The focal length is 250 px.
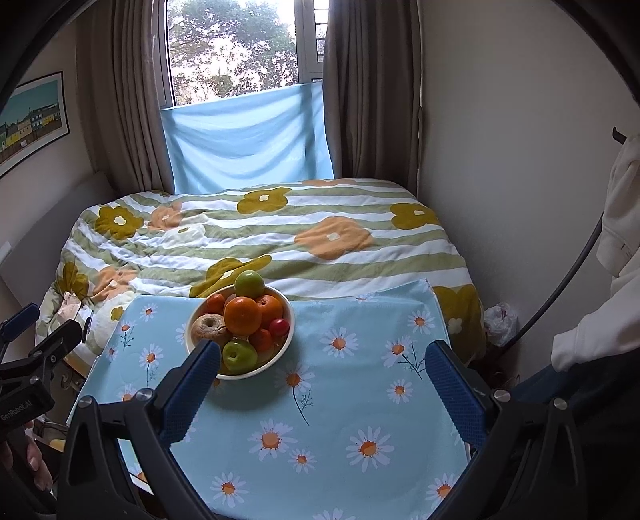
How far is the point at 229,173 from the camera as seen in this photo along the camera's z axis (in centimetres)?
148.5

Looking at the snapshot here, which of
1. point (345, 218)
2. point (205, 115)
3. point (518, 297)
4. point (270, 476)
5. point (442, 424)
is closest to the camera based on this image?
point (270, 476)

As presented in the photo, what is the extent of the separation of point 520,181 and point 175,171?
1936mm

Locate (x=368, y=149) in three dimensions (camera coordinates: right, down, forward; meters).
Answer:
(0.284, -0.745, 1.324)

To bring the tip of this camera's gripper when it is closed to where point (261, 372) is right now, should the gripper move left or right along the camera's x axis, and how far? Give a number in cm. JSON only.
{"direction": "left", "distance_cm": 8.6}

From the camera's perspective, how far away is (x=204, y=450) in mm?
258

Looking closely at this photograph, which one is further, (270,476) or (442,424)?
(442,424)

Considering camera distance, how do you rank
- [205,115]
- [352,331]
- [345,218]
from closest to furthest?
[352,331] → [345,218] → [205,115]

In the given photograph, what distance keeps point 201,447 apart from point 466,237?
1.153 metres

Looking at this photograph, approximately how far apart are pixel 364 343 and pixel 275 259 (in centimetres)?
49.9

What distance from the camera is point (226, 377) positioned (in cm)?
31.4

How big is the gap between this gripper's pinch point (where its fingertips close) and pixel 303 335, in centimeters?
29.1

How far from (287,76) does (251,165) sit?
2.126 feet

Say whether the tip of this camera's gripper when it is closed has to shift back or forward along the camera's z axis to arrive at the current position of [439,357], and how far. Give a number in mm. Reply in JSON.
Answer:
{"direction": "back", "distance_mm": 29}

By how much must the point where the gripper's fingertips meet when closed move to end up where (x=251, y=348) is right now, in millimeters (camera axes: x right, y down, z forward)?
(-105, 75, 213)

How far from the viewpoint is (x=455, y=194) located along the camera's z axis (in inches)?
38.76

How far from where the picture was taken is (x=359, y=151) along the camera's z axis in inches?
52.55

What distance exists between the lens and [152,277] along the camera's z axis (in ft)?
2.723

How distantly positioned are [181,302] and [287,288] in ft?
1.101

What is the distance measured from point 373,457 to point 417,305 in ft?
0.943

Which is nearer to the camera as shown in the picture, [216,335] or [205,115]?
[216,335]

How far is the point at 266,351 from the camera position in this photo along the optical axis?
14.51 inches

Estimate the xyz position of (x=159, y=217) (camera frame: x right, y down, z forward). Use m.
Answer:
(-0.913, -0.319, 1.142)

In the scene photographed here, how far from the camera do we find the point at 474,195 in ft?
2.752

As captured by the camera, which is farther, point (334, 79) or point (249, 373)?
point (334, 79)

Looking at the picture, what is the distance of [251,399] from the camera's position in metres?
0.326

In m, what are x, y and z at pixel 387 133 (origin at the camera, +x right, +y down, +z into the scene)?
(0.393, -0.831, 1.245)
